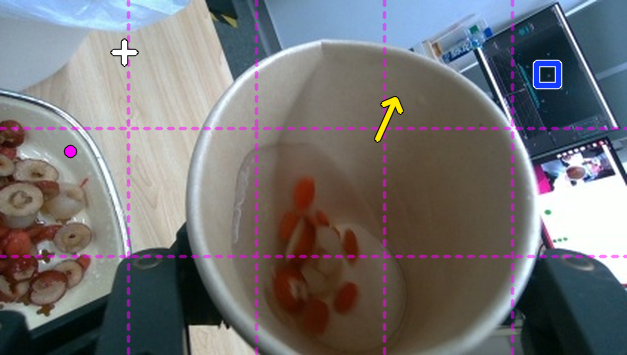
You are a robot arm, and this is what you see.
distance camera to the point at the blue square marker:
144.9 cm.
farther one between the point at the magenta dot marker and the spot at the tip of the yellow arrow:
The point at the magenta dot marker.
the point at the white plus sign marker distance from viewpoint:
37.8 cm.
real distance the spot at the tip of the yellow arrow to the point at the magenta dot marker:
19.3 cm.
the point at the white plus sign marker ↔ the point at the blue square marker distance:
170.9 cm.
